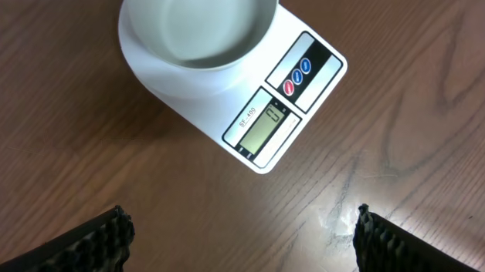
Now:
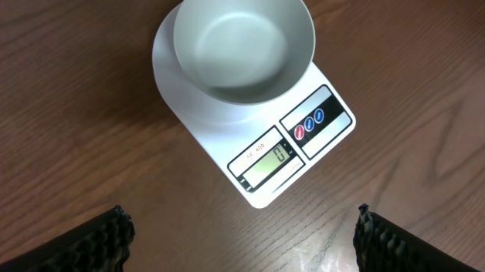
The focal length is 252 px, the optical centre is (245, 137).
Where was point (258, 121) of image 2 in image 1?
[243, 85]
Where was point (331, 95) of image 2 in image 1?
[314, 40]
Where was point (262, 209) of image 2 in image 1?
[268, 173]
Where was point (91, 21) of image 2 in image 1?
[56, 26]
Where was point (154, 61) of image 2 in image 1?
[124, 48]
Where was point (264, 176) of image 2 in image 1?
[262, 140]
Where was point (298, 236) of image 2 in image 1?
[311, 193]
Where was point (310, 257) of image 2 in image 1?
[328, 211]
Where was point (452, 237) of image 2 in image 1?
[475, 162]
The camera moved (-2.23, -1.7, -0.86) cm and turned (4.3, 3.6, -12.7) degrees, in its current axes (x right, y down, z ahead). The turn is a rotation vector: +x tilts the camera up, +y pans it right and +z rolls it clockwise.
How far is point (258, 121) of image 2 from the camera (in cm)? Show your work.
Same point in image 1: (243, 85)
Lens distortion: small
Corrected for the turn = (243, 85) rotated by (-4.3, -3.6, 12.7) degrees = (237, 103)
Shift in x = 237 - 258 = -21 px
Pixels from centre = 237 - 245 = -8 px
Depth = (focal length * move right - pixels from centre * move ahead) / shift = (252 * (-2.23) - (-8) * (-0.86)) / (-21) = (-561.96 - 6.88) / (-21) = -568.84 / (-21) = 27.1 cm
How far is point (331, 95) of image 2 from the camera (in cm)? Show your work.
Same point in image 1: (314, 40)
Lens distortion: small
Corrected for the turn = (314, 40) rotated by (-4.3, -3.6, 12.7) degrees = (313, 77)
Shift in x = 313 - 331 = -18 px
Pixels from centre = 313 - 245 = 68 px
Depth = (focal length * move right - pixels from centre * move ahead) / shift = (252 * (-2.23) - 68 * (-0.86)) / (-18) = (-561.96 - (-58.48)) / (-18) = -503.48 / (-18) = 28.0 cm
